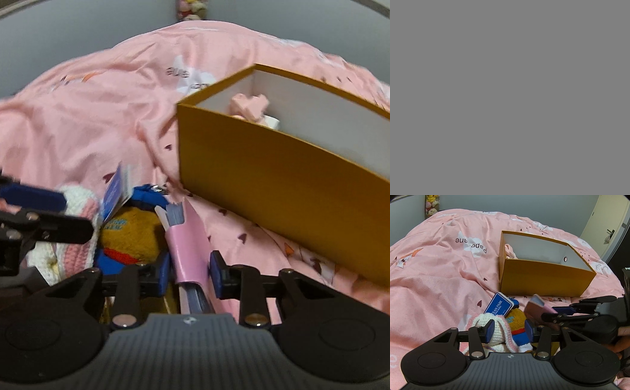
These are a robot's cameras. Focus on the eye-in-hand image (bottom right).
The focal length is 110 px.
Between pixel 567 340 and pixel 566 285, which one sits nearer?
pixel 567 340

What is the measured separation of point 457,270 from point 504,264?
0.449 feet

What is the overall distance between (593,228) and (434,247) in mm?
2811

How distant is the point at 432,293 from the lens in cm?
16.0

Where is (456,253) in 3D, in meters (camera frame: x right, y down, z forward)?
(-0.191, -0.148, 0.344)

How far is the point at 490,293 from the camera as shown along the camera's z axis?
0.286 m

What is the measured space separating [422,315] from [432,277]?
0.240 feet

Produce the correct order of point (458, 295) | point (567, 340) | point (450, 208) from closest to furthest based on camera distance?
point (567, 340), point (458, 295), point (450, 208)

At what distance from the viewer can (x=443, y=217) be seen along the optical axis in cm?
54.6

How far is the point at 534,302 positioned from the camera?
0.210 metres

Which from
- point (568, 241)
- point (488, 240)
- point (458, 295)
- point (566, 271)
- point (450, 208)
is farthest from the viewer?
point (450, 208)

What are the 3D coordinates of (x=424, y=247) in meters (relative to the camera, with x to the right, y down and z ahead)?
(-0.293, -0.162, 0.269)

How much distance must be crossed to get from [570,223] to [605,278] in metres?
2.126

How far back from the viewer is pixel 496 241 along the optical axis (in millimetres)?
444

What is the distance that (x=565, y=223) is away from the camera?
6.034ft

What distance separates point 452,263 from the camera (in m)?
0.279

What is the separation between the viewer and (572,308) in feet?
0.612

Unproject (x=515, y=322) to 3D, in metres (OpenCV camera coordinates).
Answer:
(0.009, 0.052, 0.211)

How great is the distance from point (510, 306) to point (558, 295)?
0.205 meters

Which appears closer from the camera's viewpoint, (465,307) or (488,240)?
(465,307)

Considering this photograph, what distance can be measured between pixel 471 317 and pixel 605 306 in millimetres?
229

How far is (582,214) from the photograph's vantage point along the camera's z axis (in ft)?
5.266

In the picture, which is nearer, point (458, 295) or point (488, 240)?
point (458, 295)
